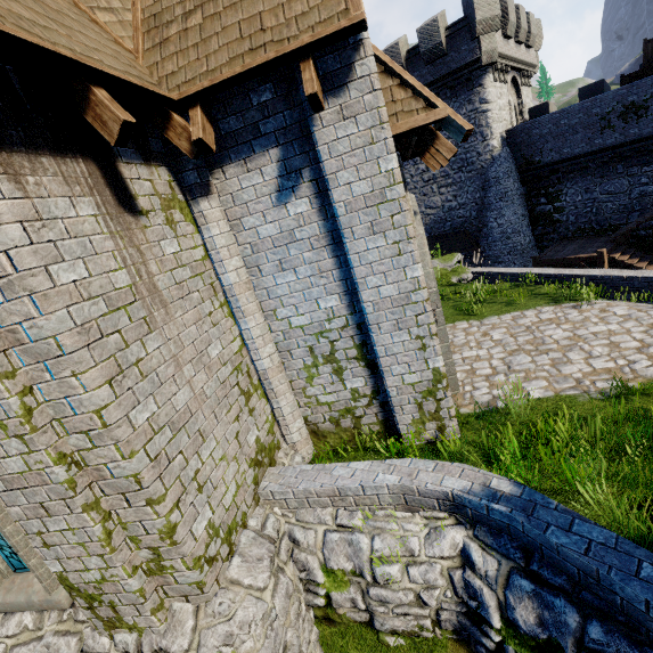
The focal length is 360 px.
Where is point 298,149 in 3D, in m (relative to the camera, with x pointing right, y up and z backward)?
(-0.39, 2.46, -5.12)

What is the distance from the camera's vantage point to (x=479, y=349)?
8.70 metres

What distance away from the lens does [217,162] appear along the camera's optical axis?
538 centimetres

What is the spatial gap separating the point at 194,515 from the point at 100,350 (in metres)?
2.10

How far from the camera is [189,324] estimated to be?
485cm

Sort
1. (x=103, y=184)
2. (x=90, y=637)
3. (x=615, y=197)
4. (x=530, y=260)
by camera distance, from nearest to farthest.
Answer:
(x=103, y=184) → (x=90, y=637) → (x=615, y=197) → (x=530, y=260)

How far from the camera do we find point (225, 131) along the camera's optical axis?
5.22 metres

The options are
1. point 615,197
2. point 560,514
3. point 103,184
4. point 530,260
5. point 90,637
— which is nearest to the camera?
point 560,514

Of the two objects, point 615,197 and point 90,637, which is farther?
point 615,197

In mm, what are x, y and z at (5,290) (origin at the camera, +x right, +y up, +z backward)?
(-2630, 299, -3106)

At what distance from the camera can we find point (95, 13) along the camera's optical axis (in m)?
5.11

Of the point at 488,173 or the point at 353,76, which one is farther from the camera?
the point at 488,173

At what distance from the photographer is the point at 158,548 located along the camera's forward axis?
3.94 meters

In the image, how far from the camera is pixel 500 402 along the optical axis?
6.55 metres

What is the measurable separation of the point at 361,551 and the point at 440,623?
120 centimetres

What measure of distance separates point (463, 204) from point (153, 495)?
81.7 feet

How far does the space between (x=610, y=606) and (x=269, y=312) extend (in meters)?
5.28

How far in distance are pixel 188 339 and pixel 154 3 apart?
4755 millimetres

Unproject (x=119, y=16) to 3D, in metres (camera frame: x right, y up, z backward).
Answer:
(-2.86, 4.30, -5.20)

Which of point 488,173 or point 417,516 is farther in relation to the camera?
point 488,173

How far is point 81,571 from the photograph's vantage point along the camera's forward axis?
399 cm

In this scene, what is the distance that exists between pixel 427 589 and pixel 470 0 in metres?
25.4

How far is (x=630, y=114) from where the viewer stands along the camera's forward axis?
17494mm
